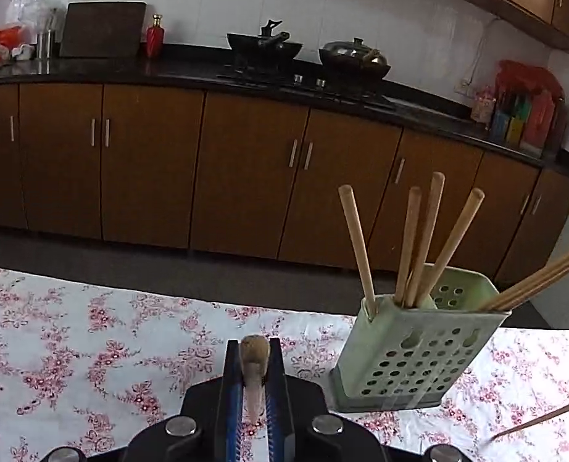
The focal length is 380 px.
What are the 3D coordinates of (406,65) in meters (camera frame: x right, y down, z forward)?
(0.656, -0.880, 1.820)

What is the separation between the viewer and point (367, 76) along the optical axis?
1498 mm

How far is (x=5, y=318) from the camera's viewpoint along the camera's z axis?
329 mm

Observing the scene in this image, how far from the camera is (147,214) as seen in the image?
1.473 metres

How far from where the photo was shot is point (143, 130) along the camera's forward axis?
1.301 meters

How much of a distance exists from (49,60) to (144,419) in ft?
5.918

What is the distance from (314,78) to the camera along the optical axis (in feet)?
5.100

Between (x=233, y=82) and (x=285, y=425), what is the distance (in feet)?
4.425

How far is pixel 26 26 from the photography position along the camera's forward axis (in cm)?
140.1

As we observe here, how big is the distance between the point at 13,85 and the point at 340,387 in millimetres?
1528

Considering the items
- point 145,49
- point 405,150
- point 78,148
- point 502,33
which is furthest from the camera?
point 502,33

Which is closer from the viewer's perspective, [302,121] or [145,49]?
[302,121]

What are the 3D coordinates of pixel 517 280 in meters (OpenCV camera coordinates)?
(1.329, 0.255, 1.860)

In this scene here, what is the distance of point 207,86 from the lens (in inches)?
49.53

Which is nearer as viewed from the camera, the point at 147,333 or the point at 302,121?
the point at 147,333

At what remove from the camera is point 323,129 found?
4.525 ft

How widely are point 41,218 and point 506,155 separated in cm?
208.2

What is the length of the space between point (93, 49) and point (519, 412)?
200.6 centimetres

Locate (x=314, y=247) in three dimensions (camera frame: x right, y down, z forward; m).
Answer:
(0.128, 0.070, 1.629)

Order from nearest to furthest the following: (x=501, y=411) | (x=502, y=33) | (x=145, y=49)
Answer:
(x=501, y=411)
(x=145, y=49)
(x=502, y=33)

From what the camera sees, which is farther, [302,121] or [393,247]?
[393,247]

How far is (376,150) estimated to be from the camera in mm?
1440

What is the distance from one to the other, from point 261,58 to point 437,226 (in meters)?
1.047
